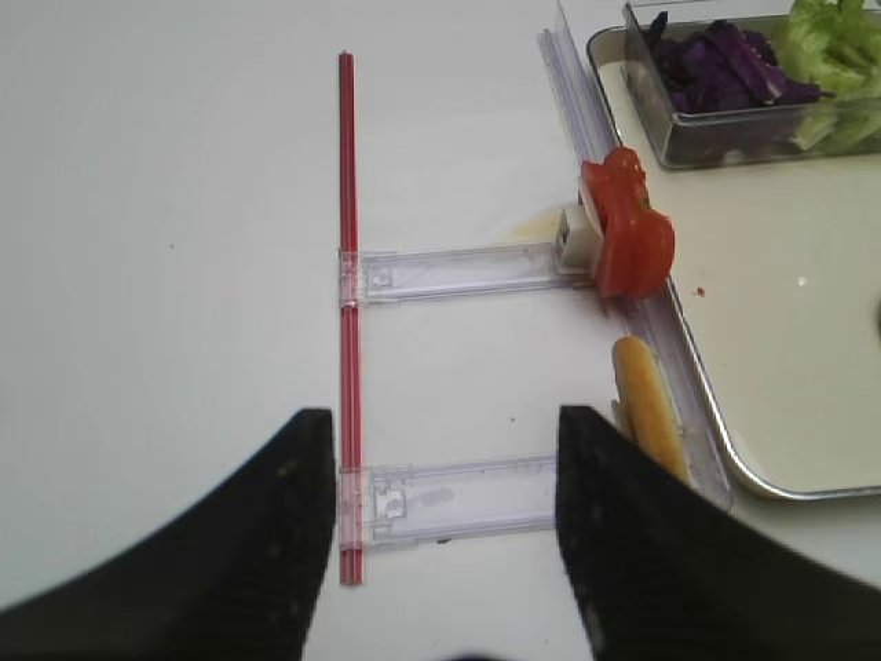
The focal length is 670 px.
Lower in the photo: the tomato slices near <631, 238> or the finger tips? The finger tips.
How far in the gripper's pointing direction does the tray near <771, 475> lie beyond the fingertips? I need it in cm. 18.0
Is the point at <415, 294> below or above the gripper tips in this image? Above.
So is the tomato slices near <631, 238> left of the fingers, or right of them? right
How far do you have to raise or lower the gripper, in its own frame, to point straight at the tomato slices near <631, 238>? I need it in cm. down 3.1
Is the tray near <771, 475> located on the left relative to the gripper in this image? No.
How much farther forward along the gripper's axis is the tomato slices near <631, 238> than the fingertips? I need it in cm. 24.0
